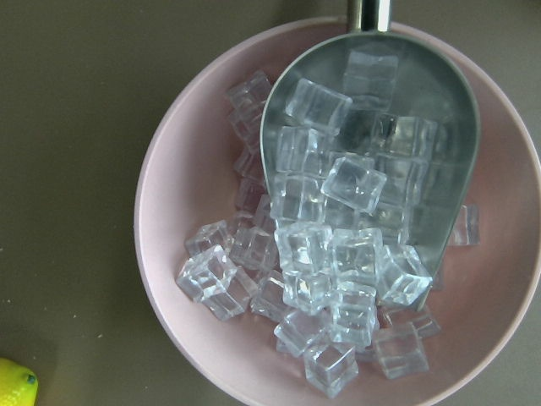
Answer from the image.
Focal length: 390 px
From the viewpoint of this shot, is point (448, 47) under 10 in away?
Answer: yes
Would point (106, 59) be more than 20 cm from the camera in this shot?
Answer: yes
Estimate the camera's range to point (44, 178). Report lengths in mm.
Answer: 289
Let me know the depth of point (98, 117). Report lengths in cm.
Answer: 28.6
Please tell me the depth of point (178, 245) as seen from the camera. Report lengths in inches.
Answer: 9.0
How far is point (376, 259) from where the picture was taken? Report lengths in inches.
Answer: 7.5
